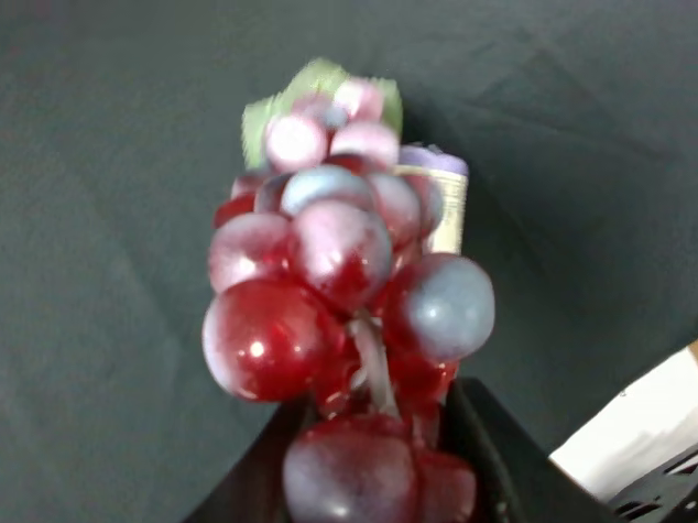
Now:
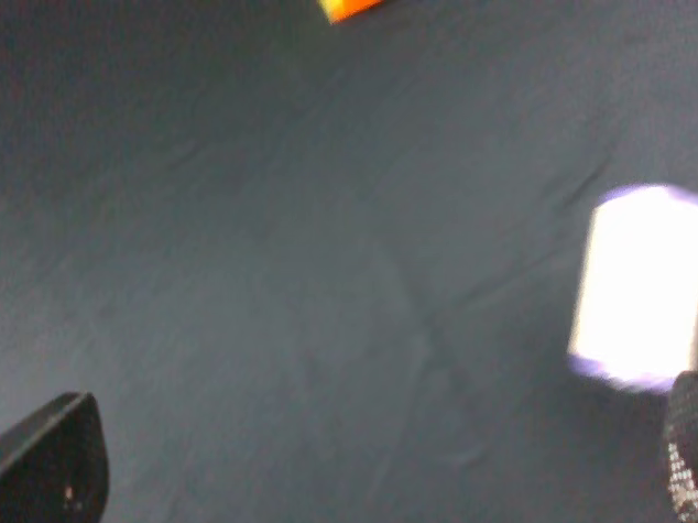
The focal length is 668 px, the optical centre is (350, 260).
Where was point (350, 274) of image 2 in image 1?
[78, 278]
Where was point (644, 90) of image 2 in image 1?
[390, 29]
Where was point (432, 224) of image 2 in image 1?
[173, 203]
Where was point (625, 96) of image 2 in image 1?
[371, 36]
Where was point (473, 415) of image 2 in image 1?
[249, 412]
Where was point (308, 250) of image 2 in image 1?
[16, 255]
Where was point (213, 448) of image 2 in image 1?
out of view
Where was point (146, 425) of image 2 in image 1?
out of view
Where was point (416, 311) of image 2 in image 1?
[169, 309]
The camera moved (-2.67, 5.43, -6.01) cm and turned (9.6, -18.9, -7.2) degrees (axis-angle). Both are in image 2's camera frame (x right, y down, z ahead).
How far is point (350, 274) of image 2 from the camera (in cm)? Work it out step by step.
Match in image 1: (78, 278)
Lens distortion: small
Without the rotation = (78, 278) rotated by (-9.6, 18.9, 7.2) degrees = (303, 368)
Disparity in y = 368 − 274 = 94 px
Pixels from centre = 368 − 260 = 108 px
Depth = (focal length × move down − pixels from centre × move ahead) ÷ disparity = (668 × 5.43 − 108 × (-6.01)) ÷ 94 = (3627.24 − (-649.08)) ÷ 94 = 4276.32 ÷ 94 = 45.5 cm
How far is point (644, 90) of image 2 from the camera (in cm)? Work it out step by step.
Match in image 1: (390, 29)
Lens distortion: small
Without the rotation = (390, 29) rotated by (-9.6, 18.9, 7.2) degrees = (641, 157)
Disparity in y = 157 − 90 = 67 px
Pixels from centre = 157 − 260 = -103 px
Depth = (focal length × move down − pixels from centre × move ahead) ÷ disparity = (668 × 5.43 − (-103) × (-6.01)) ÷ 67 = (3627.24 − 619.03) ÷ 67 = 3008.21 ÷ 67 = 44.9 cm
